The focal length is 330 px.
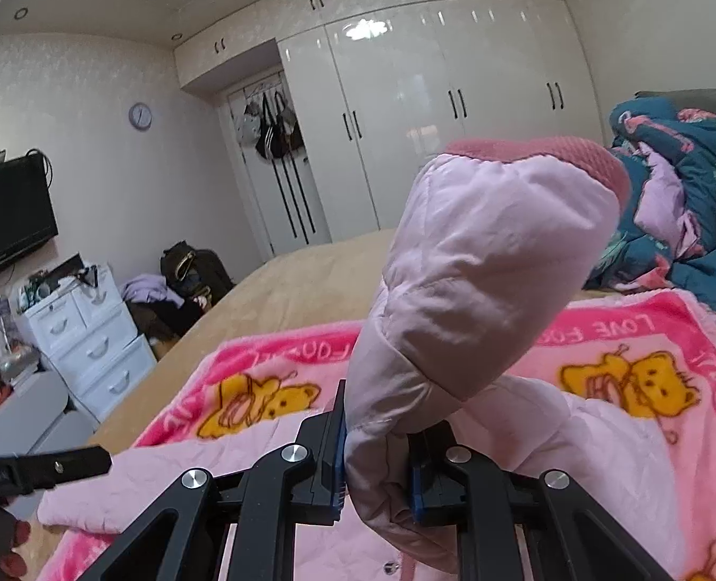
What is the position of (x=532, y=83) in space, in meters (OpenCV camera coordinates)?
(1.281, -1.596, 1.835)

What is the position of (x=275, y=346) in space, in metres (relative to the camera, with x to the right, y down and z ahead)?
(-0.183, 0.121, 0.694)

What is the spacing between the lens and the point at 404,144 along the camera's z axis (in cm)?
224.5

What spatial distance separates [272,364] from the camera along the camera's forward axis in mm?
601

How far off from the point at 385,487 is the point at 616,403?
1.353 ft

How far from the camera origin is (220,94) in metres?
2.770

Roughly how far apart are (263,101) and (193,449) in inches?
128.43

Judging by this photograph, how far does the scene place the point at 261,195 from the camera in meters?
3.207

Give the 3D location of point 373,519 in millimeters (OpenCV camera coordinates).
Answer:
(4, 66, 77)

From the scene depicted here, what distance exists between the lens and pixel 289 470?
0.222 feet

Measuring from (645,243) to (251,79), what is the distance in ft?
11.254

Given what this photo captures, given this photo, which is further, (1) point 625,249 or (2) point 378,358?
(1) point 625,249

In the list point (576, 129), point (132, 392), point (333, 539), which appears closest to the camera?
point (333, 539)

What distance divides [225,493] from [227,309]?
1124 millimetres

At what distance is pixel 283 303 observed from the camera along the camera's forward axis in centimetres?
100.0

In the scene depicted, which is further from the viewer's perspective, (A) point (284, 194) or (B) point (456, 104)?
(A) point (284, 194)

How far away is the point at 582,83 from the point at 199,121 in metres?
3.372

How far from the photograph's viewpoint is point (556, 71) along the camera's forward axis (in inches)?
68.37

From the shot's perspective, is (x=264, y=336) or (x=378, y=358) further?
(x=264, y=336)

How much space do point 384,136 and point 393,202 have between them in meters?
0.517

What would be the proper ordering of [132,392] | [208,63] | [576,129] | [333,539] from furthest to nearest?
[208,63], [576,129], [132,392], [333,539]

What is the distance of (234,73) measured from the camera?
243.4cm

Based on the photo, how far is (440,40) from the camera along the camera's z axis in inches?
72.47
